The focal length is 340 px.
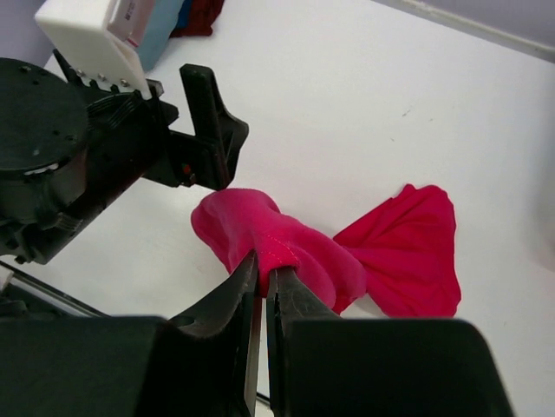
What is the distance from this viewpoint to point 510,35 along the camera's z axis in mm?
598

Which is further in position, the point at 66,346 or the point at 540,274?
the point at 540,274

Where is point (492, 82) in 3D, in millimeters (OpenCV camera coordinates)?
(367, -221, 582)

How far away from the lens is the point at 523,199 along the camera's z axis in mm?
542

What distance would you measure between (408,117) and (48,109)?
1.793 ft

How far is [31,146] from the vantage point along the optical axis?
13.5cm

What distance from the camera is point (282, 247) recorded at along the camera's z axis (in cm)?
13.8

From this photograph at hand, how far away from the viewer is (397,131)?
57.3 cm

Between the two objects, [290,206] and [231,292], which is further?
[290,206]

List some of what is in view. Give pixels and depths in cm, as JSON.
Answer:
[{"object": "magenta-red t-shirt", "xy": [408, 248], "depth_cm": 51.2}]

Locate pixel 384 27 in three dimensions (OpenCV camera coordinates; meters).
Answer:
(0.190, -0.330, 0.611)

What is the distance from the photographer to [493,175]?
552 mm

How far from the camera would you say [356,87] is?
0.591 meters

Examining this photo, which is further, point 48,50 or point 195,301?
point 48,50

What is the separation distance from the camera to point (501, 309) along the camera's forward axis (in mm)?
513

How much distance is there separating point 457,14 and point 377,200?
0.377 metres

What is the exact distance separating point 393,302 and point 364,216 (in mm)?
133

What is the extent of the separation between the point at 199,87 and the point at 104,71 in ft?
0.191
